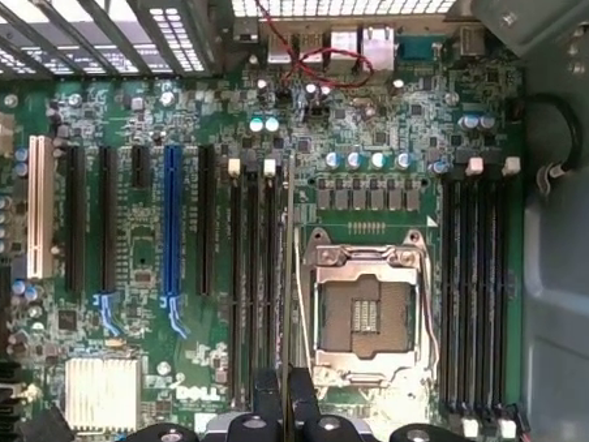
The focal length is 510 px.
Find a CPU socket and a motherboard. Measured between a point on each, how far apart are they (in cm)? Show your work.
CPU socket: at (366, 310), depth ≈ 30.2 cm
Motherboard: at (136, 310), depth ≈ 31.5 cm
Difference across the image ≈ 13.8 cm
Depth difference = 31.5 - 30.2 = 1.3 cm
Distance = √(difference across the image² + depth difference²) = √(13.8² + 1.3²) = 13.9 cm
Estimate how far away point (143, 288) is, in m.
0.32
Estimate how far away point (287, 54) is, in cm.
29.3
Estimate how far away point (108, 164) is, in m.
0.31
